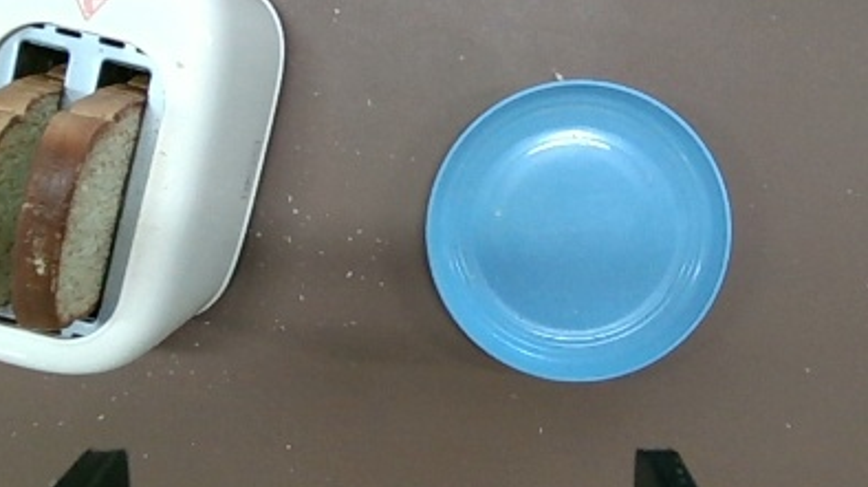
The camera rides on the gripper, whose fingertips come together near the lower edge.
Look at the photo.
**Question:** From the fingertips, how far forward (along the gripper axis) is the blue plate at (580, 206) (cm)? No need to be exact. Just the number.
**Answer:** 41

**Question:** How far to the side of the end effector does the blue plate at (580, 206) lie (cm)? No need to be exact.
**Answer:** right: 10

